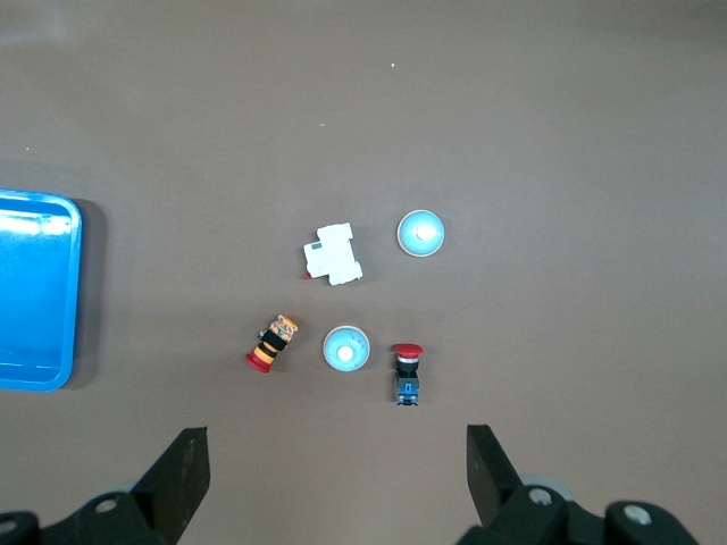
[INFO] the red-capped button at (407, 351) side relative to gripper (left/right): right
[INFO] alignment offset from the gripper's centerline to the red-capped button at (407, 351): right 7.0 centimeters / down 9.2 centimeters
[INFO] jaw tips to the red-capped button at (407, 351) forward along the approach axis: 41.5 centimeters
